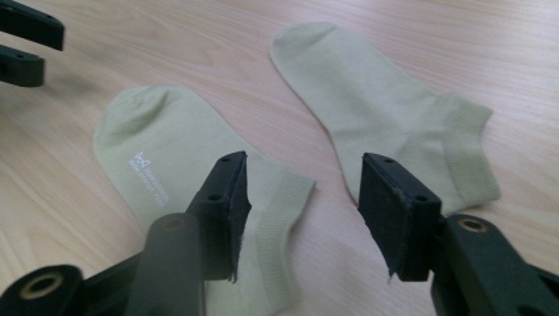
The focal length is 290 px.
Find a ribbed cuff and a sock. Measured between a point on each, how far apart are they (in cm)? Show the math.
Ribbed cuff: at (468, 115), depth ≈ 17.4 cm
Sock: at (382, 115), depth ≈ 18.2 cm
Offset in the image plane ≈ 5.0 cm
Depth offset = 18.2 - 17.4 = 0.8 cm
Straight-line distance = √(offset in the image plane² + depth offset²) = √(5.0² + 0.8²) = 5.1 cm
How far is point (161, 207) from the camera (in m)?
0.16
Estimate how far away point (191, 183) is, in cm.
17.1
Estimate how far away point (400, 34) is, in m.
0.23
